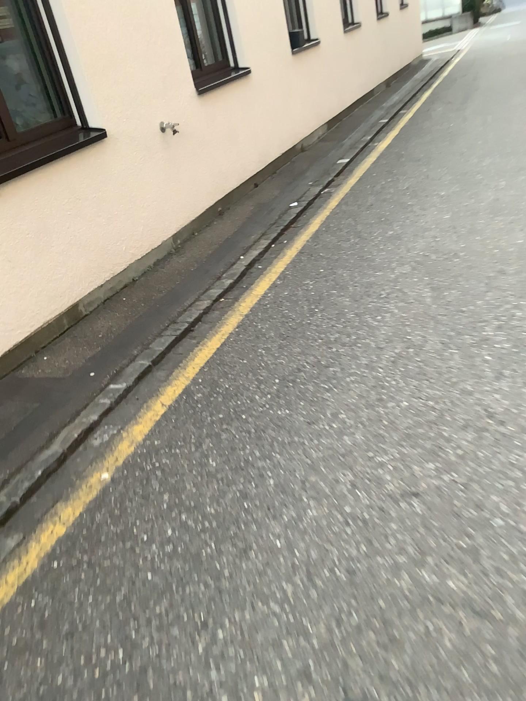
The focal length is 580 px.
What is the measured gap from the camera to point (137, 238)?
13.6 ft

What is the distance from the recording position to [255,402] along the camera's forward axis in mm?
2500

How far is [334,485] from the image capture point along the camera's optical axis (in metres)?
1.94

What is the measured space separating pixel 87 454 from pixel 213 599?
990 millimetres

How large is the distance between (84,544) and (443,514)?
1.16m

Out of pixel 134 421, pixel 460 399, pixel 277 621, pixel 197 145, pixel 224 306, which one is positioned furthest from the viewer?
pixel 197 145

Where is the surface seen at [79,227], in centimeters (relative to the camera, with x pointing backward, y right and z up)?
(-356, -112, 71)

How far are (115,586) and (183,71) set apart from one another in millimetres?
4067

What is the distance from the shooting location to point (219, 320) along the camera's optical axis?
332 cm

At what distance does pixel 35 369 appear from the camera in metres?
3.08

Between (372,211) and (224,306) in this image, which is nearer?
(224,306)

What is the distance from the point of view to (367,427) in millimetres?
2178

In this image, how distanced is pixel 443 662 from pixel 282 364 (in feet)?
5.17

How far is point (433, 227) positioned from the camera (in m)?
3.93

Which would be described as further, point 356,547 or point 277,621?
point 356,547

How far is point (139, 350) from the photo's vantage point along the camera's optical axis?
3.12 meters

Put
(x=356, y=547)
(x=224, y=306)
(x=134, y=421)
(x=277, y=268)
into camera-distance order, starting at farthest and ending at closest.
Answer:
(x=277, y=268), (x=224, y=306), (x=134, y=421), (x=356, y=547)

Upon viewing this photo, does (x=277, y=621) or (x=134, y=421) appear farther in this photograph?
(x=134, y=421)

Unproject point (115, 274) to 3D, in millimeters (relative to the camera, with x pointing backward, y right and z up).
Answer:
(-3947, -994, 468)

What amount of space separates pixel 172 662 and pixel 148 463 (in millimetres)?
889

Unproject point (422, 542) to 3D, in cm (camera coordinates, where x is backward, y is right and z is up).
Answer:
(-165, 45, -57)

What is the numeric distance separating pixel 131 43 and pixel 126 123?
0.56m

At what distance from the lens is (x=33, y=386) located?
9.58 ft
